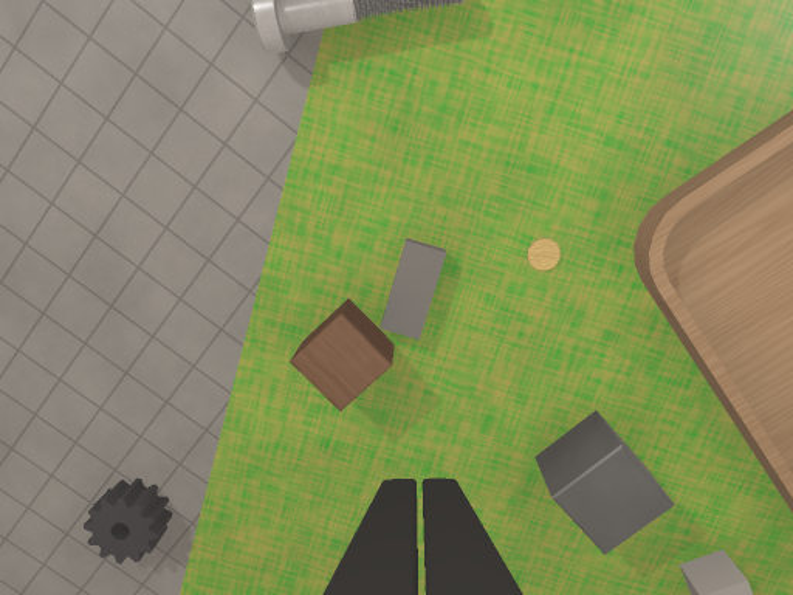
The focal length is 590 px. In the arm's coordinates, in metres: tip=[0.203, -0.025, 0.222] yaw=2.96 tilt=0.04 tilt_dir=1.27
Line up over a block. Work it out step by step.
Block: pixel (412, 288)
Where the gripper would land: (416, 277)
Offset right in the image ~ -0.002 m
Offset up in the image ~ -0.006 m
Image right, in the arm's axes = (cos(yaw), sin(yaw)) = (cos(2.96), sin(2.96)) = (-0.984, 0.181)
Image up, in the arm's axes = (-sin(yaw), cos(yaw)) = (-0.181, -0.984)
Move = offset right * image right + offset up * image up = -0.002 * (-0.984, 0.181) + (-0.006) * (-0.181, -0.984) = (0.003, 0.006) m
New position = tip + move = (0.203, -0.025) + (0.003, 0.006) = (0.206, -0.019) m
Distance to move = sqrt(0.003**2 + 0.006**2) = 0.007 m
Lined up to begin with (within 0.02 m)? 0.007 < 0.02, so yes
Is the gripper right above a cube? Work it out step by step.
Cube: pixel (344, 355)
Where the gripper would land: (416, 277)
Offset right in the image ~ -0.038 m
Offset up in the image ~ -0.035 m
Image right, in the arm's axes = (cos(yaw), sin(yaw)) = (cos(2.96), sin(2.96)) = (-0.984, 0.181)
Image up, in the arm's axes = (-sin(yaw), cos(yaw)) = (-0.181, -0.984)
Move = offset right * image right + offset up * image up = -0.038 * (-0.984, 0.181) + (-0.035) * (-0.181, -0.984) = (0.044, 0.028) m
New position = tip + move = (0.203, -0.025) + (0.044, 0.028) = (0.247, 0.003) m
Distance to move = sqrt(0.044**2 + 0.028**2) = 0.052 m
Lined up (within 0.02 m)? 0.052 >= 0.02, so no
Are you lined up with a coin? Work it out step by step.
Coin: pixel (544, 254)
Where the gripper would land: (416, 277)
Offset right in the image ~ 0.072 m
Offset up in the image ~ 0.009 m
Image right, in the arm's axes = (cos(yaw), sin(yaw)) = (cos(2.96), sin(2.96)) = (-0.984, 0.181)
Image up, in the arm's axes = (-sin(yaw), cos(yaw)) = (-0.181, -0.984)
Move = offset right * image right + offset up * image up = 0.072 * (-0.984, 0.181) + 0.009 * (-0.181, -0.984) = (-0.072, 0.004) m
New position = tip + move = (0.203, -0.025) + (-0.072, 0.004) = (0.131, -0.021) m
Distance to move = sqrt((-0.072)**2 + 0.004**2) = 0.072 m
Lined up (within 0.02 m)? 0.072 >= 0.02, so no
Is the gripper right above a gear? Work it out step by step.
Gear: pixel (127, 521)
Where the gripper would land: (416, 277)
Offset right in the image ~ -0.173 m
Offset up in the image ~ -0.141 m
Image right, in the arm's axes = (cos(yaw), sin(yaw)) = (cos(2.96), sin(2.96)) = (-0.984, 0.181)
Image up, in the arm's axes = (-sin(yaw), cos(yaw)) = (-0.181, -0.984)
Move = offset right * image right + offset up * image up = -0.173 * (-0.984, 0.181) + (-0.141) * (-0.181, -0.984) = (0.196, 0.107) m
New position = tip + move = (0.203, -0.025) + (0.196, 0.107) = (0.399, 0.082) m
Distance to move = sqrt(0.196**2 + 0.107**2) = 0.223 m
Lined up (within 0.02 m)? 0.223 >= 0.02, so no
